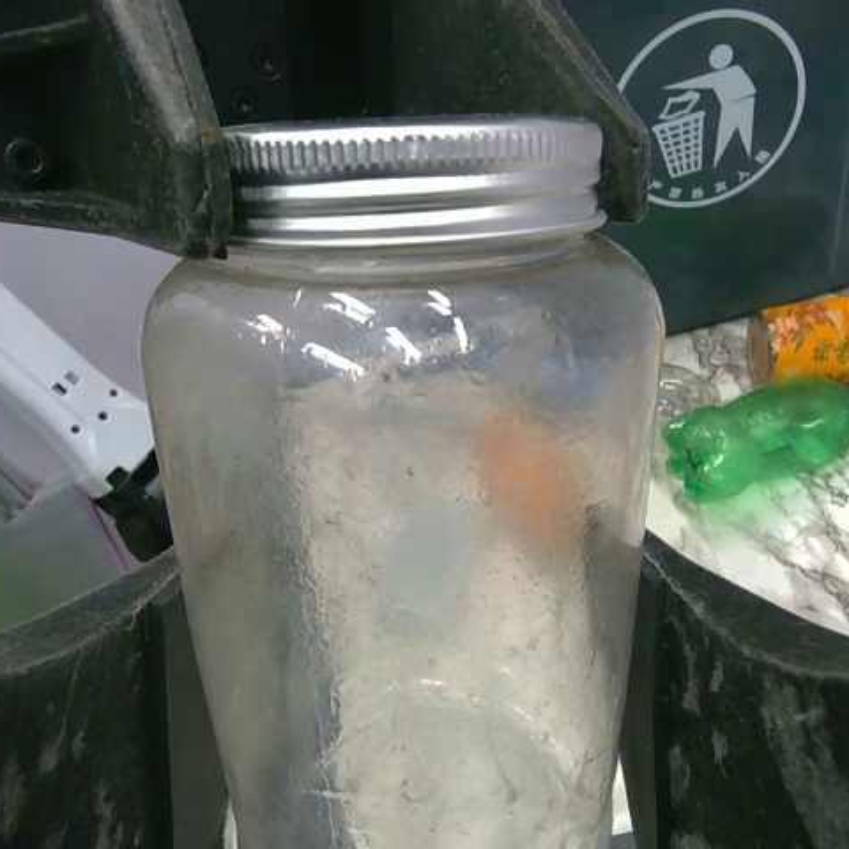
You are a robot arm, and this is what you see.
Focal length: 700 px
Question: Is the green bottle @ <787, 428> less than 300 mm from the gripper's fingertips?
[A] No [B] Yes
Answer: A

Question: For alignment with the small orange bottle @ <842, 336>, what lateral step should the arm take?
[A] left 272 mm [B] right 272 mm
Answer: B

